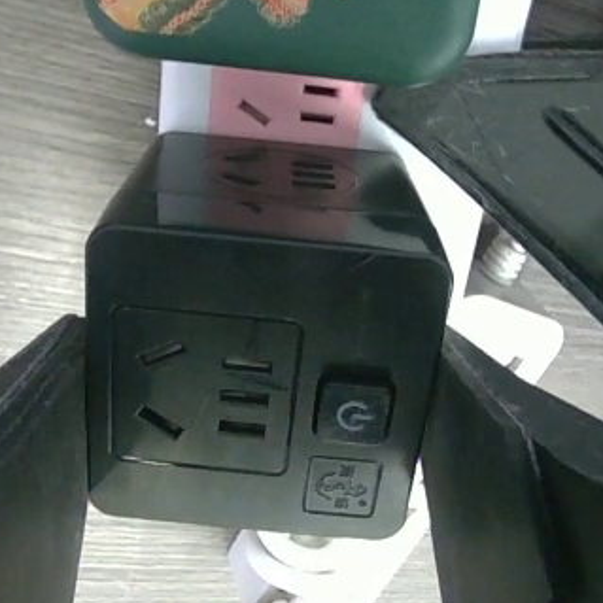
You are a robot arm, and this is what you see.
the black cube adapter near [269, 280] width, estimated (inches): 2.2
